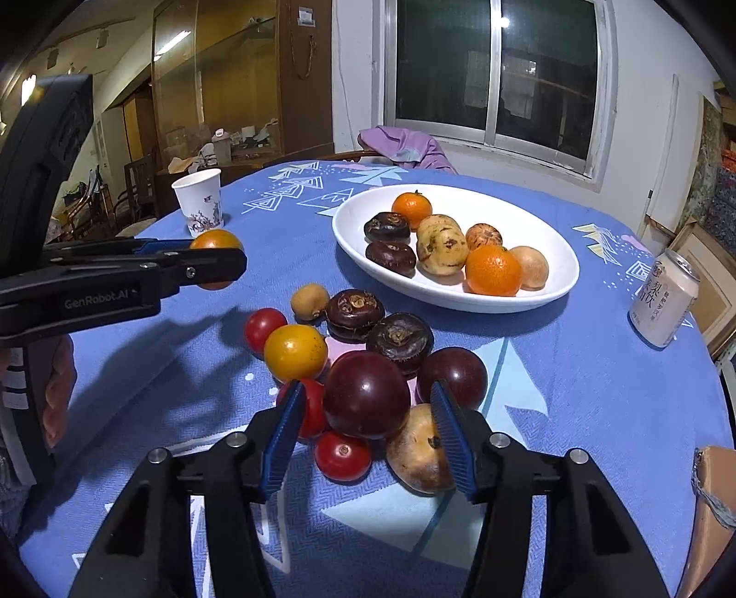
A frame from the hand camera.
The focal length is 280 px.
Compared to the dark plum at (367, 401), how much farther from the lens is the surface at (209, 342)?
0.082 meters
Depth order question: does the surface at (276, 313) come after the surface at (337, 553) going away from the camera? Yes or no?
yes
For my depth test, please say which of the surface at (206, 200) and the surface at (261, 315) is the farther object.
the surface at (206, 200)
Work out how far the dark plum at (367, 401) is from the surface at (261, 315).
0.104 meters
Does the surface at (297, 501) fall at a range of less than 0.05 meters from the camera? Yes or no?
no
How far apart, point to point, are the surface at (276, 313) and the surface at (206, 200)?
0.246 meters
